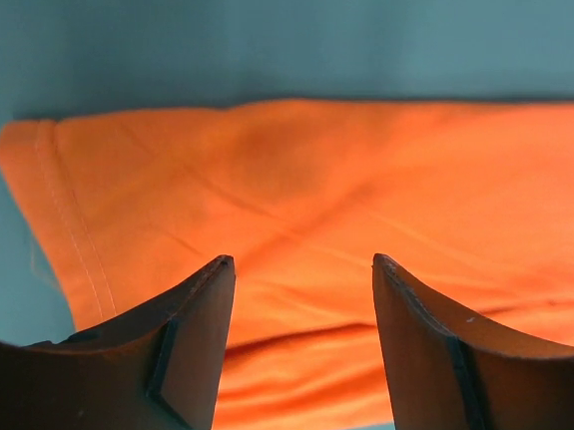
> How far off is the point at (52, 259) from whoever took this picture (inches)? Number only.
6.8
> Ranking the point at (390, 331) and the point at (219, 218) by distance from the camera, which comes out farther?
point at (219, 218)
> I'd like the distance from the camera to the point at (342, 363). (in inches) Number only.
9.0
